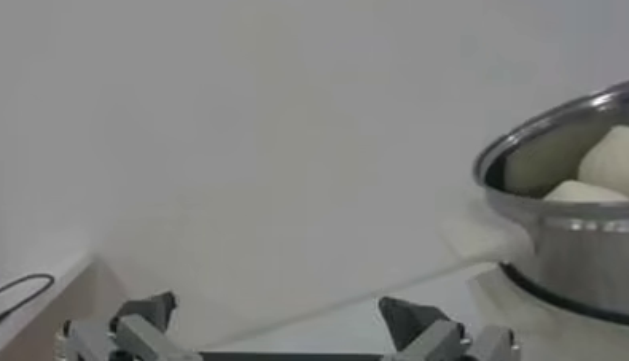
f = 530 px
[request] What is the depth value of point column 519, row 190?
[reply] Close to 47.2 cm.
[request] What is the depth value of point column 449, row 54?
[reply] Close to 69.3 cm.
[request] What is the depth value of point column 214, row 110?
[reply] Close to 71.0 cm.
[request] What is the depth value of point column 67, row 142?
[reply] Close to 71.9 cm.
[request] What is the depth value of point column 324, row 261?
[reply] Close to 75.3 cm.
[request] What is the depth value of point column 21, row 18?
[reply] Close to 68.3 cm.
